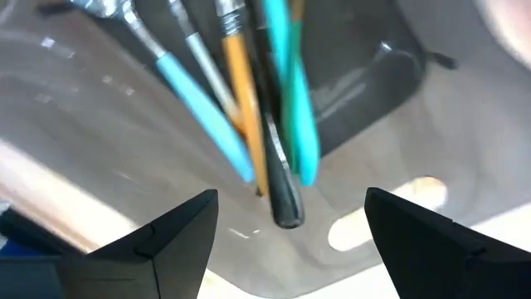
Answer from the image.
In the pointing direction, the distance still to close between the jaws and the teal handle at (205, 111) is 6 cm.
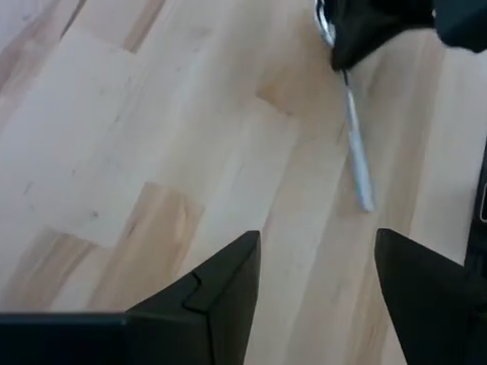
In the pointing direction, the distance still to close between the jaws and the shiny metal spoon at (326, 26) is 20 cm.
